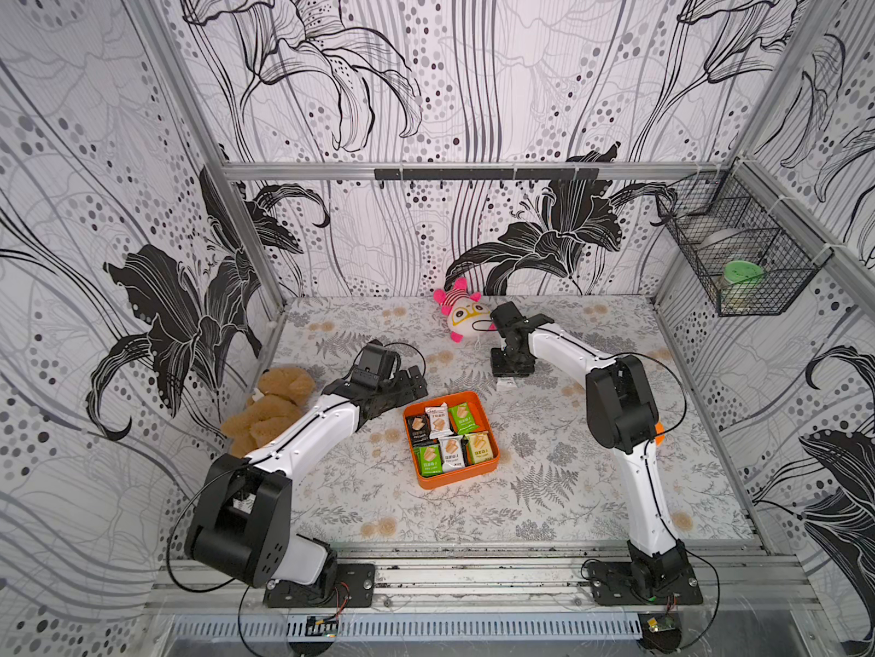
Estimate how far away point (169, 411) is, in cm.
79.8
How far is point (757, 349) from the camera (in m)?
0.887
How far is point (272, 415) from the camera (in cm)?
88.1
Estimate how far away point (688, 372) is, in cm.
112.0
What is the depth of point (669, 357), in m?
1.101
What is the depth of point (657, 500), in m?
0.637
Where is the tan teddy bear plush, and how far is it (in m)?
(283, 390), 0.930 m
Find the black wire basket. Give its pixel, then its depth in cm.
(751, 253), 82.6 cm
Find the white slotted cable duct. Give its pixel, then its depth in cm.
(182, 627), 72.3 cm
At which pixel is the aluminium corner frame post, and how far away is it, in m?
(235, 208), 0.995 m
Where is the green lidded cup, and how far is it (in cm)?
(740, 281), 73.2 cm
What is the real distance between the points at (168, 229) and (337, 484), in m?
0.624
